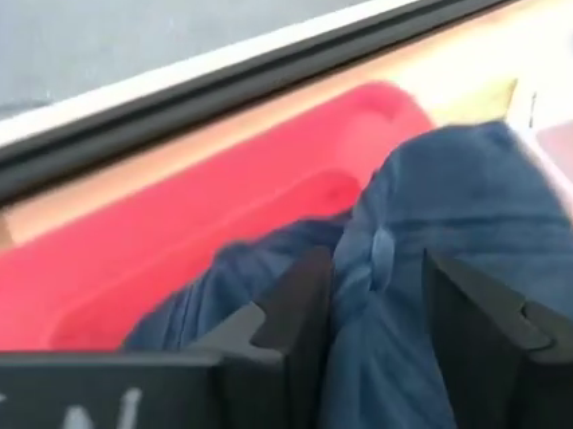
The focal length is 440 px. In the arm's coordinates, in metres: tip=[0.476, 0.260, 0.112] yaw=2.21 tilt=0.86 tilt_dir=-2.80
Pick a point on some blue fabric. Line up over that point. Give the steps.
Blue fabric: at (456, 200)
Spot straight below the gripper: (375, 271)
Gap right in the picture: about 0.028 m
Gap up in the picture: about 0.025 m
Picture right, in the arm's axes = (cos(yaw), sin(yaw)) = (cos(2.21), sin(2.21)) = (-0.597, 0.803)
Picture up, in the arm's axes = (-sin(yaw), cos(yaw)) = (-0.803, -0.597)
Move = gap right * picture right + gap up * picture up = 0.028 * (-0.597, 0.803) + 0.025 * (-0.803, -0.597) = (-0.037, 0.008) m
Target = tip + move = (0.476, 0.260) + (-0.037, 0.008) = (0.439, 0.268) m
Length of the move = sqrt((-0.037)^2 + 0.008^2) = 0.038 m
Lined up already (within 0.02 m)? 0.038 >= 0.02, so no
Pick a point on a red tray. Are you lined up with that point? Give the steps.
Red tray: at (57, 296)
Spot straight below the gripper: (375, 271)
Gap right in the picture: about -0.096 m
Gap up in the picture: about 0.009 m, after correcting for the viewing angle (in raw pixels, the point is below the landing spot)
Picture right, in the arm's axes = (cos(yaw), sin(yaw)) = (cos(2.21), sin(2.21)) = (-0.597, 0.803)
Picture up, in the arm's axes = (-sin(yaw), cos(yaw)) = (-0.803, -0.597)
Move = gap right * picture right + gap up * picture up = -0.096 * (-0.597, 0.803) + 0.009 * (-0.803, -0.597) = (0.050, -0.082) m
Target = tip + move = (0.476, 0.260) + (0.050, -0.082) = (0.526, 0.178) m
Length of the move = sqrt(0.050^2 + (-0.082)^2) = 0.096 m
Lined up (within 0.02 m)? 0.096 >= 0.02, so no
